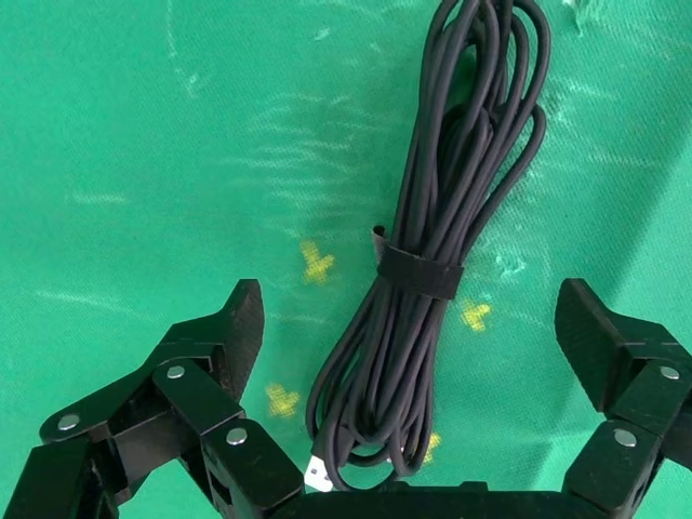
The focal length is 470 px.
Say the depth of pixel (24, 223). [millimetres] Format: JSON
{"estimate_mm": 191}
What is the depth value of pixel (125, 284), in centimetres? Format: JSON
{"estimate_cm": 19.3}
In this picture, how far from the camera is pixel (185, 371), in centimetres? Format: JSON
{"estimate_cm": 10.8}
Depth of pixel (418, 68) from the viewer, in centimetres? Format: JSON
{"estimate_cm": 16.4}
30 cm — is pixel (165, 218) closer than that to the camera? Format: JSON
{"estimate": true}
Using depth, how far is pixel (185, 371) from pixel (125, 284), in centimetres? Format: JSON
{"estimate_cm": 10.0}
